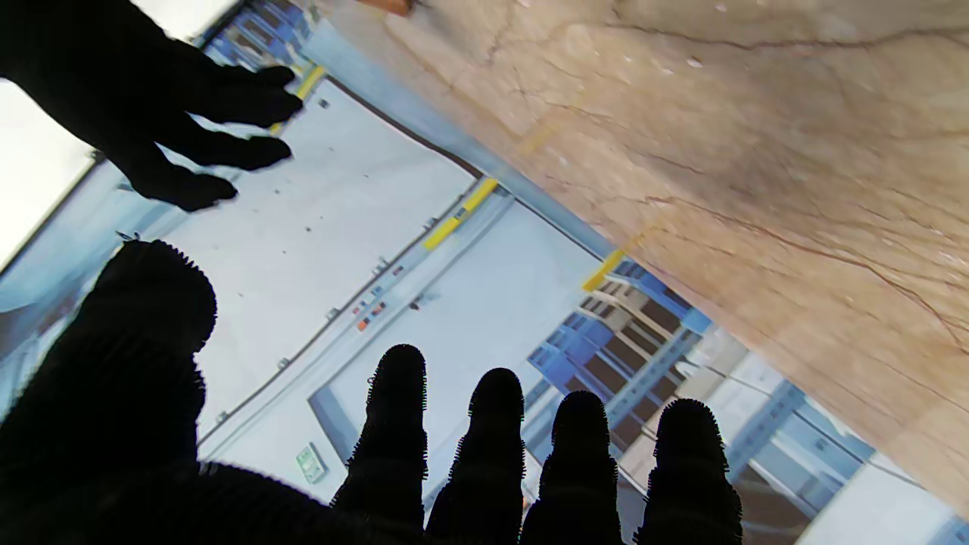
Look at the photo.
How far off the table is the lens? Approx. 14.3 centimetres
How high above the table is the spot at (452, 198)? Approx. 9.0 centimetres
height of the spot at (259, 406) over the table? Approx. 48.1 centimetres
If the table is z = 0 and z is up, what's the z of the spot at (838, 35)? Approx. 0.0 centimetres
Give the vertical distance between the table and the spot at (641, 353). Approx. 7.4 centimetres
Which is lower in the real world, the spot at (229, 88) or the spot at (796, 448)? The spot at (796, 448)
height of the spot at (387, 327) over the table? Approx. 27.7 centimetres
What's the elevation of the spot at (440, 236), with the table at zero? Approx. 14.2 centimetres
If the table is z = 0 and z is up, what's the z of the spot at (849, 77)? Approx. 0.0 centimetres
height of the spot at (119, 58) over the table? Approx. 20.2 centimetres
